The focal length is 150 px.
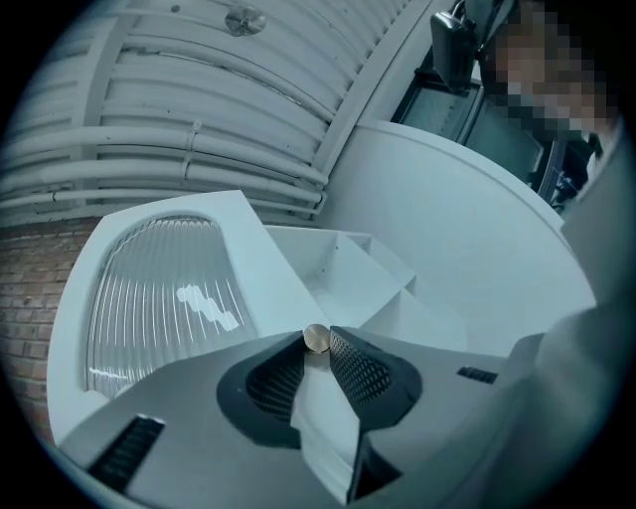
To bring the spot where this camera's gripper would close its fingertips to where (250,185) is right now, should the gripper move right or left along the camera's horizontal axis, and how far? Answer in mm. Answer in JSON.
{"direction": "left", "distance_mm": 424}

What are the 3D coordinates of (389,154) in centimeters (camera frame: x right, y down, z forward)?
(54.3, -76.8, 97.9)

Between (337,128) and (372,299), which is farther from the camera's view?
(337,128)

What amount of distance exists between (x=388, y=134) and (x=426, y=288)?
3.860 ft

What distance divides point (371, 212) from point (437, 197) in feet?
1.617

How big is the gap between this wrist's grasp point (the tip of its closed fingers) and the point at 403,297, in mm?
432

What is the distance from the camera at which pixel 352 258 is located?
22.61 inches

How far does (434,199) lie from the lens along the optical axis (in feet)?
2.635

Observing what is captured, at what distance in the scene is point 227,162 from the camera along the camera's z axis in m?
0.860

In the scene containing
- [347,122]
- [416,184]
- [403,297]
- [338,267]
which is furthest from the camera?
[347,122]

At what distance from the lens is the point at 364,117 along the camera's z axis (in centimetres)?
105.8

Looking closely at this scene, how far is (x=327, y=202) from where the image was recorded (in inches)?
56.14

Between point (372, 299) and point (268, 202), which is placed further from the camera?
point (268, 202)

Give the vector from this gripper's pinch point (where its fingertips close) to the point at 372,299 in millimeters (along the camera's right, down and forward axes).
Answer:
(184, 115, 404)

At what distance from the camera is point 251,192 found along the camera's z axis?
2.965ft

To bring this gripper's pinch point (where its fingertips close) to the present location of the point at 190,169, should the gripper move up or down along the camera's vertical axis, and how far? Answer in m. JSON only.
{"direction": "up", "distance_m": 0.480}

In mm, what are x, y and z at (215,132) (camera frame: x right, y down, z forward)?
(-733, -853, 757)

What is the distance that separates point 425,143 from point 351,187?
0.681 metres

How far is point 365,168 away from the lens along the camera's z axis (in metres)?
1.130

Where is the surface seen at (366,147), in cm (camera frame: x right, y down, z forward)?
(40.4, -91.1, 110.2)

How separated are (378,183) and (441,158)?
1.625 feet

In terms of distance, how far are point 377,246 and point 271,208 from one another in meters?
0.843

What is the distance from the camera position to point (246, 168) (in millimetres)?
1048

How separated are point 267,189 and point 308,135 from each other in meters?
0.782

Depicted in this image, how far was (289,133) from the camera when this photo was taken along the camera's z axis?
3.556 ft

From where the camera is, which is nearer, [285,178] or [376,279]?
[376,279]

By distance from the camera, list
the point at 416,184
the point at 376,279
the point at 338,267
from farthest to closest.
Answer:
the point at 416,184
the point at 338,267
the point at 376,279
